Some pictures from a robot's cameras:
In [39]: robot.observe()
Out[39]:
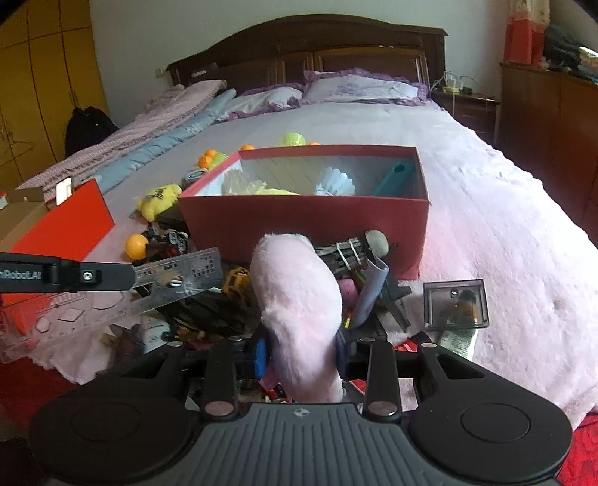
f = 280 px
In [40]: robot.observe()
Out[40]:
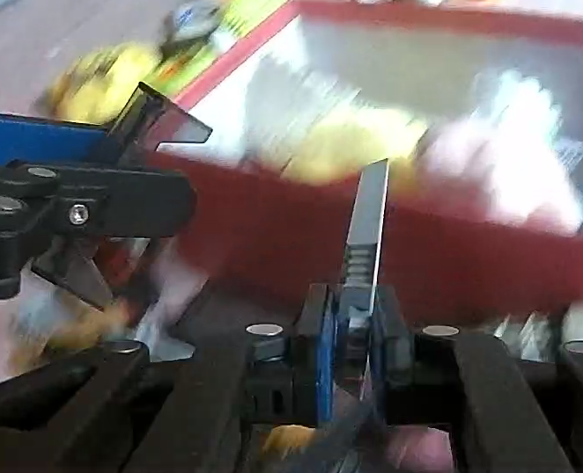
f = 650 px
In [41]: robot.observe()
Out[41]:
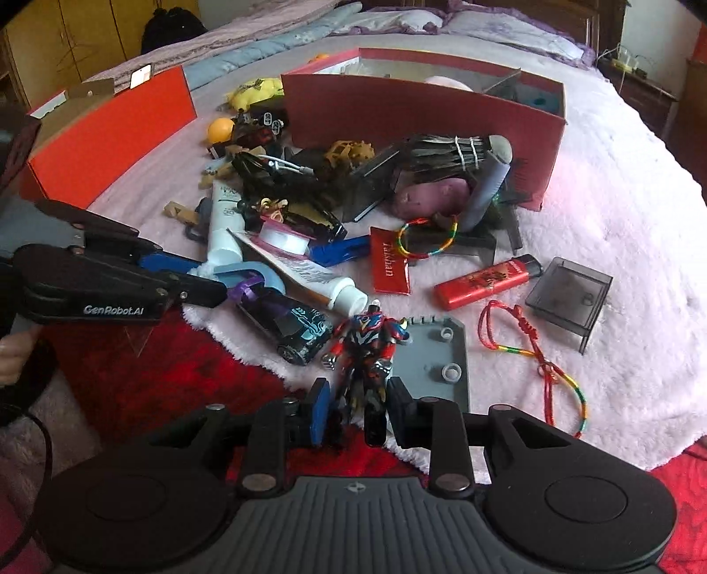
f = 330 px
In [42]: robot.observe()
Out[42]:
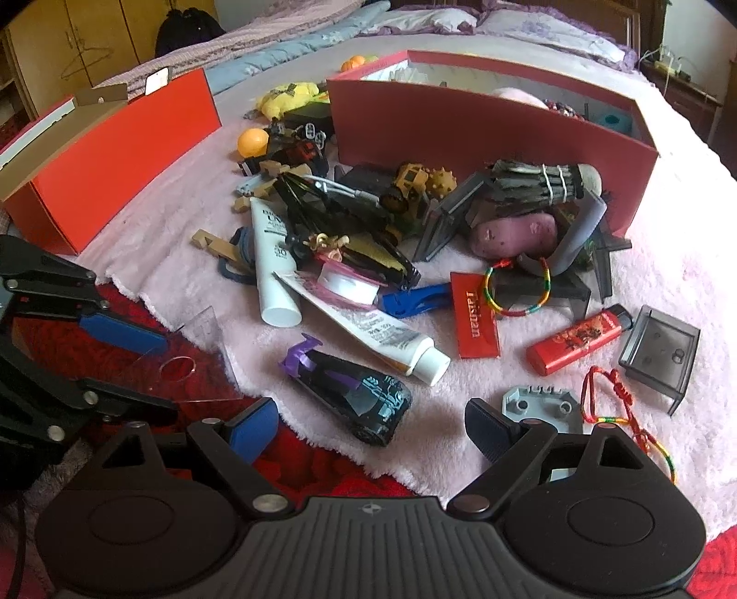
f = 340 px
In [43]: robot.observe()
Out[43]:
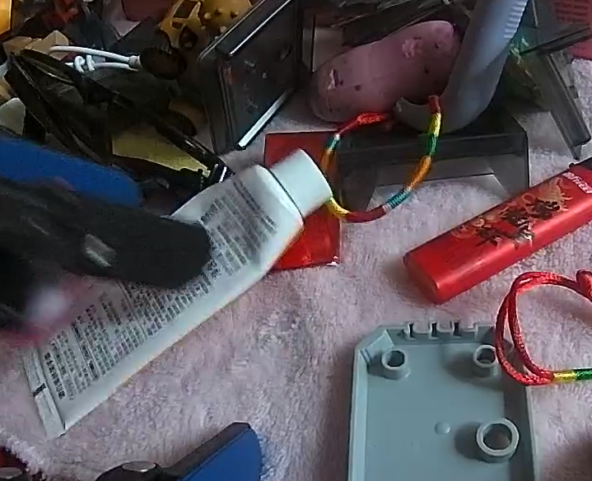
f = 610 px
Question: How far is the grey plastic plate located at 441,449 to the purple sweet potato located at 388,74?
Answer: Just about 13 cm.

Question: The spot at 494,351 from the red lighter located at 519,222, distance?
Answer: It comes to 4 cm.

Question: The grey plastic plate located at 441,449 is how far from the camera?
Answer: Somewhere near 14 cm.

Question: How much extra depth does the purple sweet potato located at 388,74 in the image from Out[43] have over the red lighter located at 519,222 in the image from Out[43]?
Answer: It's 4 cm deeper.

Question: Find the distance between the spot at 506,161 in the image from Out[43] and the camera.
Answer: That's 19 cm.

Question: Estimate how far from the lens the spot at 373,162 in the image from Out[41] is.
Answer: It's roughly 21 cm from the lens.

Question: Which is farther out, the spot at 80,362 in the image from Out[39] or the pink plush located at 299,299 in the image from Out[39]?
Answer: The spot at 80,362 in the image from Out[39] is farther.

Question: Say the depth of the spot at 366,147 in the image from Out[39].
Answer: 36 cm from the camera.

